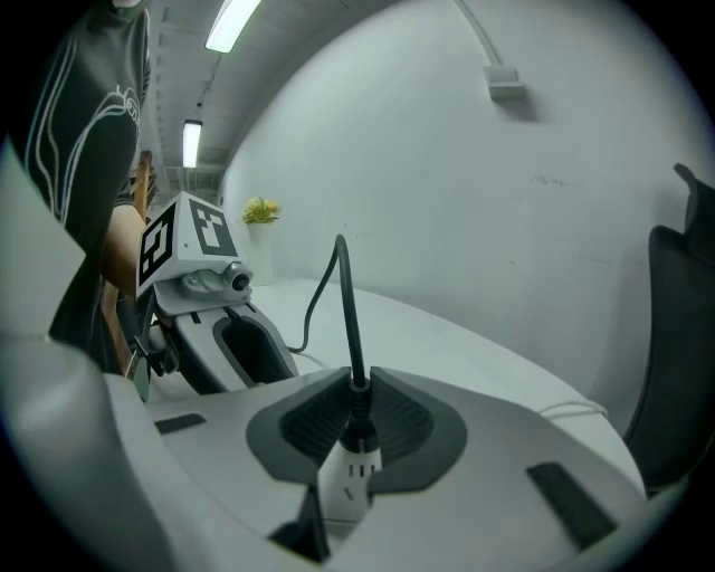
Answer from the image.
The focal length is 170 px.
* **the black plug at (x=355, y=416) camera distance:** 9.6 centimeters
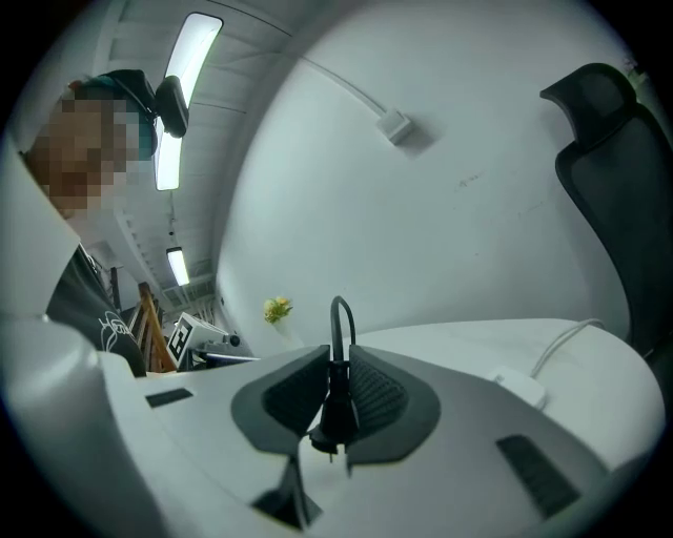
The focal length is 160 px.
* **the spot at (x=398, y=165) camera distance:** 44.5 centimeters
